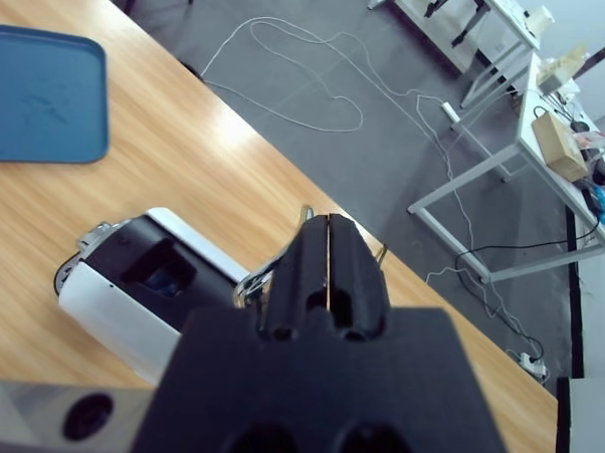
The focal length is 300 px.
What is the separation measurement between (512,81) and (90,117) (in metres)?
3.292

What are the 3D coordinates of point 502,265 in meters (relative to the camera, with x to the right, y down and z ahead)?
(1.458, 0.285, 2.087)

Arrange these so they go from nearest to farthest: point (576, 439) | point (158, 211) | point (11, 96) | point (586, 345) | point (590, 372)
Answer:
point (158, 211)
point (11, 96)
point (576, 439)
point (590, 372)
point (586, 345)

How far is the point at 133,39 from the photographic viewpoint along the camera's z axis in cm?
55.0

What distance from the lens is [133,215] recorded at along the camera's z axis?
428mm

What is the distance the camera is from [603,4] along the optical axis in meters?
2.824

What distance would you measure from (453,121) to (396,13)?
138.1cm

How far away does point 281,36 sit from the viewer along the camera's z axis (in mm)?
2054

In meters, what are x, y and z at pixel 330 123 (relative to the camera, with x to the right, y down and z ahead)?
(0.176, -0.654, 1.908)

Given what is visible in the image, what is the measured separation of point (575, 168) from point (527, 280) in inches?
49.06

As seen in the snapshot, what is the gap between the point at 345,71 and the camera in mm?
2232

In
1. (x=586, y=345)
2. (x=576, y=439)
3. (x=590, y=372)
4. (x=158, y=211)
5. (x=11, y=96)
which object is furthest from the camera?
(x=586, y=345)

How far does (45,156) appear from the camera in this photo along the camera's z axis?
1.340 feet

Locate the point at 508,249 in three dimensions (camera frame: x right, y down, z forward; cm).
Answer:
(157.6, 17.7, 220.4)

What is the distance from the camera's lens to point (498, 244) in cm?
217.8

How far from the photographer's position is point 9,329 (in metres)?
0.320

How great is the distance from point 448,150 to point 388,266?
2.260 meters

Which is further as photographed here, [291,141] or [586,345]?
[586,345]

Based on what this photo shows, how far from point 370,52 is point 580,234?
265.0cm

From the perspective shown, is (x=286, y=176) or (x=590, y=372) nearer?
(x=286, y=176)

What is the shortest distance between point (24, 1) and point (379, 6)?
3.309 meters

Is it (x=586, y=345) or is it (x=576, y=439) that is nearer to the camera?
(x=576, y=439)

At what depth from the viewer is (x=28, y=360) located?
31.7 cm
